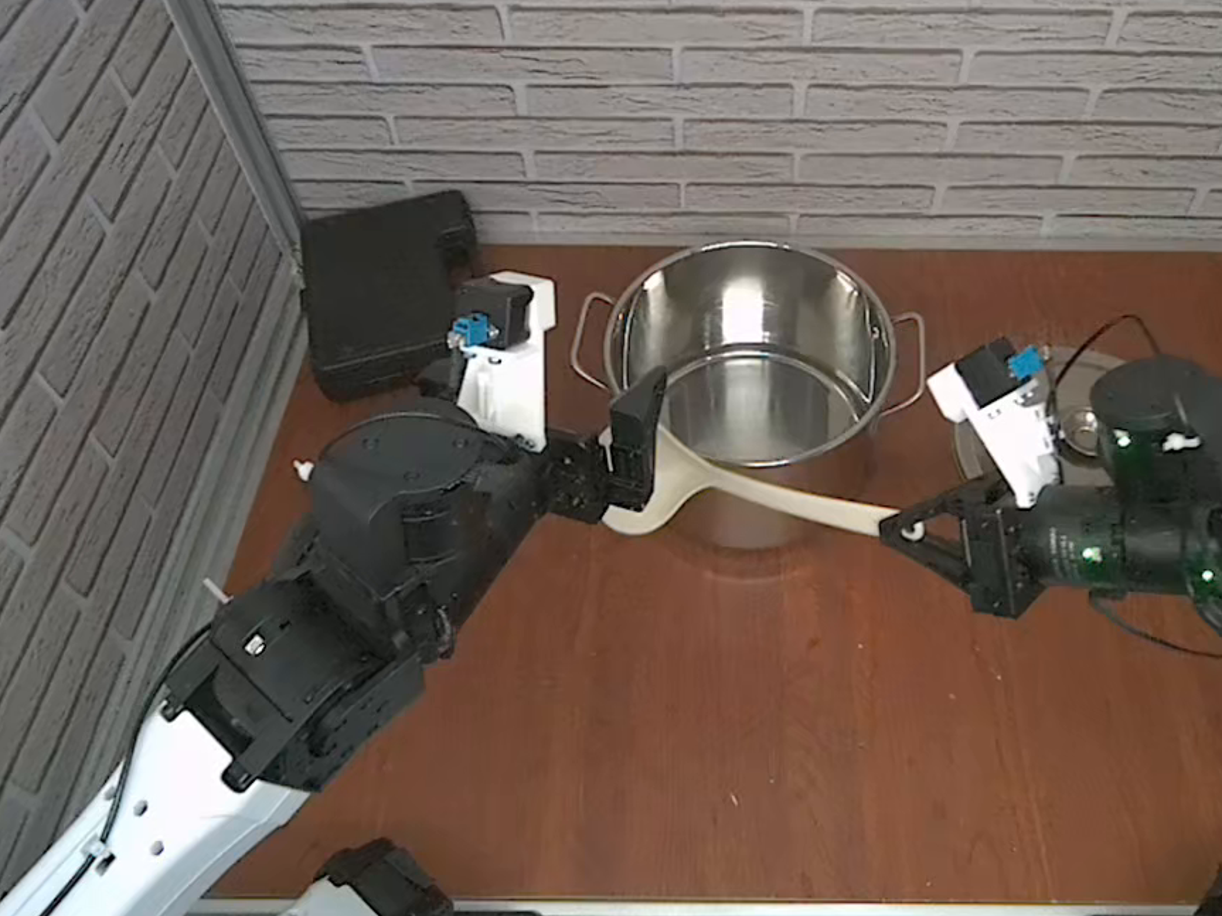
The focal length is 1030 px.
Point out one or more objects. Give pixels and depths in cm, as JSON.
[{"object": "black plastic tool case", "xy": [371, 262], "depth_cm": 113.4}]
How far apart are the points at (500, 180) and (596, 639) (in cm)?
55.5
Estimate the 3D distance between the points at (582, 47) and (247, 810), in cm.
82.7
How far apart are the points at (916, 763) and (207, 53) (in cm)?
95.1
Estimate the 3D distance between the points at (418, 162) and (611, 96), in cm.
24.8
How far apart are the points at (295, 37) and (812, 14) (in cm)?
53.2
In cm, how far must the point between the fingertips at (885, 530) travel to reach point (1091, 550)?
14.1
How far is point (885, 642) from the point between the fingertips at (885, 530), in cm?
30.8
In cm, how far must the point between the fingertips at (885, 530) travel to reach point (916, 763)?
31.1
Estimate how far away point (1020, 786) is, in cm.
84.3
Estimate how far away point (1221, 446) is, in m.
0.468
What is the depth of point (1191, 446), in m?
0.476
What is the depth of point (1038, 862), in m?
0.808
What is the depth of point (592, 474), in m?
0.556
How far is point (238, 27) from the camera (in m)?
1.037
